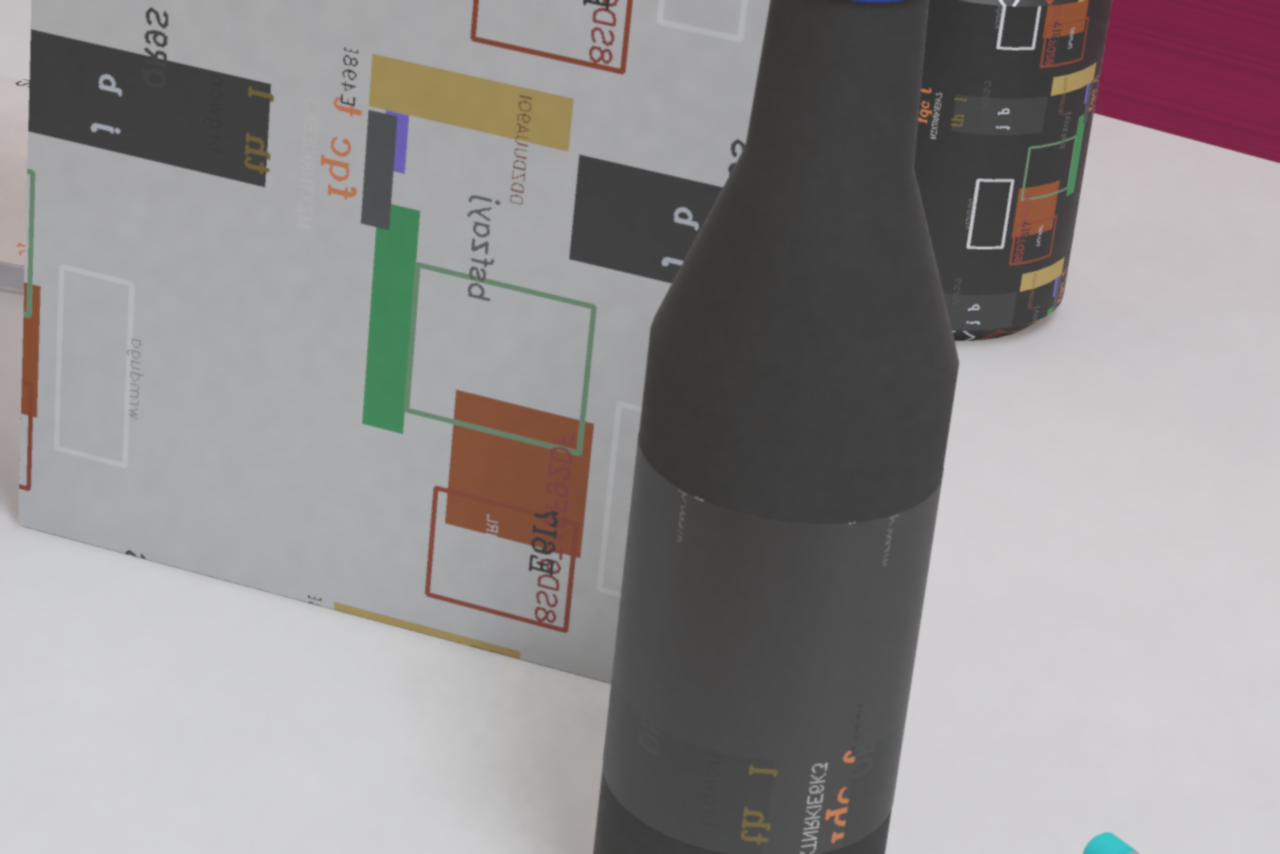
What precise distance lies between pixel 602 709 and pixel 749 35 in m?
0.166

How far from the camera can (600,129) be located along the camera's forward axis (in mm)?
806

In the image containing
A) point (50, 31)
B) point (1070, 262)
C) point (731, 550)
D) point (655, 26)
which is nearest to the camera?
point (731, 550)

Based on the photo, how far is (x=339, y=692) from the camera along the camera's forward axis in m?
0.849

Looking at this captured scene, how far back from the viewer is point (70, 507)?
0.895 metres

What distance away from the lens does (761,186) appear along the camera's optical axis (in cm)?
68.8

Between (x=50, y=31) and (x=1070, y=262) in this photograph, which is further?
(x=1070, y=262)

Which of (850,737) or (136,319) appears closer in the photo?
(850,737)

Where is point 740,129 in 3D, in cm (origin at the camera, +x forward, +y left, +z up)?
(79.5, -2.2, 6.4)

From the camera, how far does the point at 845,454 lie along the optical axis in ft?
2.272

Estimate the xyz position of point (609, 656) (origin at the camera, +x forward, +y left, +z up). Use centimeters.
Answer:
(86.0, 0.7, -5.3)

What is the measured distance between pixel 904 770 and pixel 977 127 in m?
0.238

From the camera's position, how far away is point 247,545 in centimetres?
88.2

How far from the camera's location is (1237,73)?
1384mm

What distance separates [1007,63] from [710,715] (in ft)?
1.112

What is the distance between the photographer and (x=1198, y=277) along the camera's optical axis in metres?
1.110

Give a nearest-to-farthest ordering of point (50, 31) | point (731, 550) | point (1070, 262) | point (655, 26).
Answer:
point (731, 550), point (655, 26), point (50, 31), point (1070, 262)

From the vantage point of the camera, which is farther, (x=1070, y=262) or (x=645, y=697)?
(x=1070, y=262)

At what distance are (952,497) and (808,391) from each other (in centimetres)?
28.4

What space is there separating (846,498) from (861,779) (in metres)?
0.067

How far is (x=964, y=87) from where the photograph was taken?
1011 millimetres

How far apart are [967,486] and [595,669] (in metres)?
0.151

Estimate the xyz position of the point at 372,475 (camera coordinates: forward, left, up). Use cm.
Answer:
(86.2, 6.2, -1.1)
